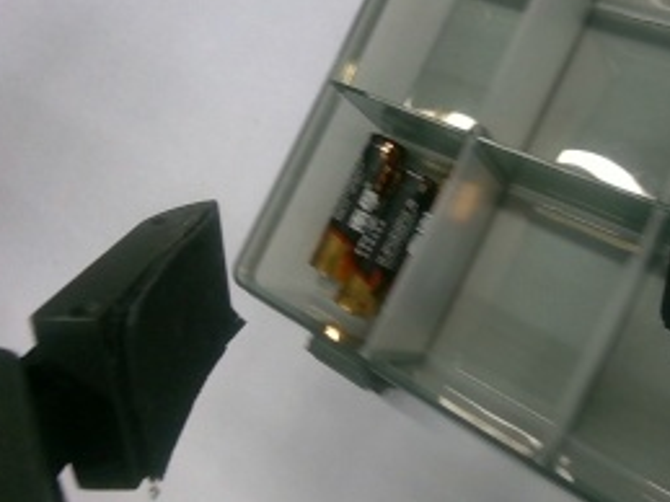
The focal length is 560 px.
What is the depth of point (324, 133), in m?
0.17
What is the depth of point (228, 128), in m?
0.23
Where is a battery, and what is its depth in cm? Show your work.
Location: (376, 172)
Endpoints: (326, 274), (392, 142)
Apparent size = sqrt((392 - 326)^2 + (274 - 142)^2) = 148 px
Real size: about 4.7 cm
Distance from the camera = focal length * real size / apparent size = 560 * 4.7 / 148 = 17.8 cm
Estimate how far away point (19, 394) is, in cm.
6.1
